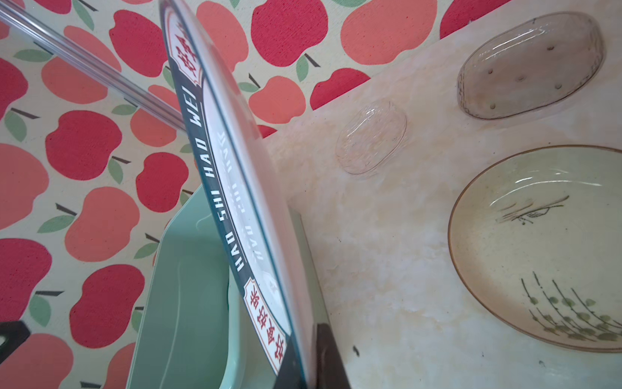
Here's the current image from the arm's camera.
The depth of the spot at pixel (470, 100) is 38.1cm.
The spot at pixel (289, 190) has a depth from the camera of 61.7cm.
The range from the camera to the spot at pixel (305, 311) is 7.4cm.
